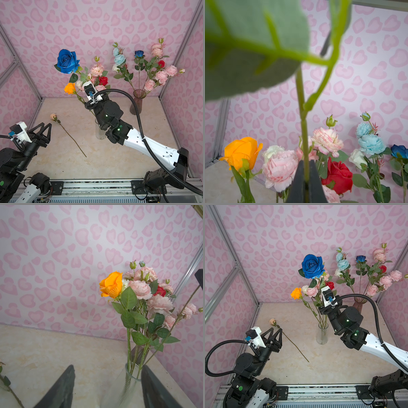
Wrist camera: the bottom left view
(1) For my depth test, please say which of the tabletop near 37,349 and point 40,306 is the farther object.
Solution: point 40,306
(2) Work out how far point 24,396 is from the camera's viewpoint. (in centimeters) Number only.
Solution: 37.4
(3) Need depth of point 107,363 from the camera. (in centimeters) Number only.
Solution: 63.1
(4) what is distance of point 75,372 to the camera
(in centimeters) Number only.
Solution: 51.2
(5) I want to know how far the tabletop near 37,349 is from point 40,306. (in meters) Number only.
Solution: 0.208
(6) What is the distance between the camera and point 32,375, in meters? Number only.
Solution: 0.436
